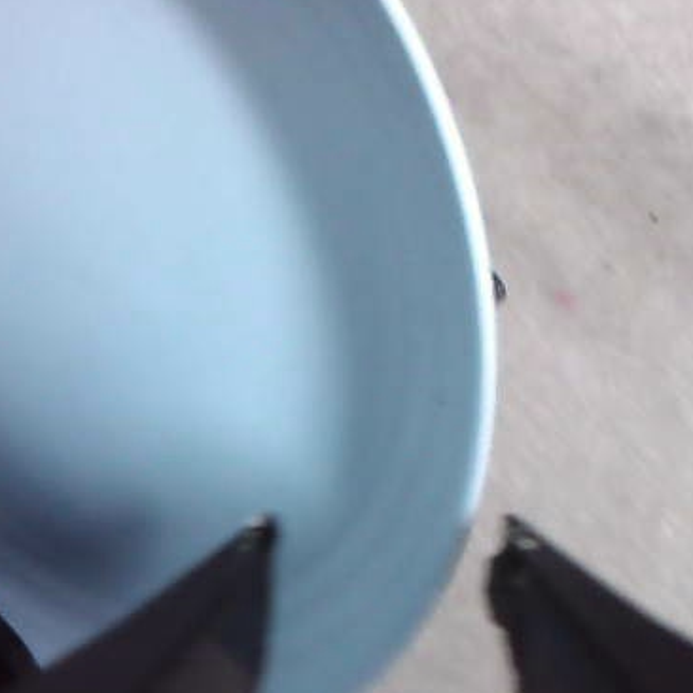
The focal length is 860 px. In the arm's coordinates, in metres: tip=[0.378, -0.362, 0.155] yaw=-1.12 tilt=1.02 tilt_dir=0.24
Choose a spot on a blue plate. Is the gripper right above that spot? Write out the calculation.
Blue plate: pixel (110, 258)
Spot straight below the gripper: (348, 593)
Error right in the picture ≈ -0.050 m
Error up in the picture ≈ 0.063 m
Picture right, in the arm's axes = (cos(yaw), sin(yaw)) = (cos(-1.12), sin(-1.12)) = (0.436, -0.900)
Picture up, in the arm's axes = (-sin(yaw), cos(yaw)) = (0.900, 0.436)
Move = error right × picture right + error up × picture up = -0.050 × (0.436, -0.900) + 0.063 × (0.900, 0.436) = (0.035, 0.072) m
New position = tip + move = (0.378, -0.362) + (0.035, 0.072) = (0.413, -0.290) m
Length of the move = √(0.035² + 0.072²) = 0.080 m
Lined up (within 0.02 m)? 0.080 ≥ 0.02, so no
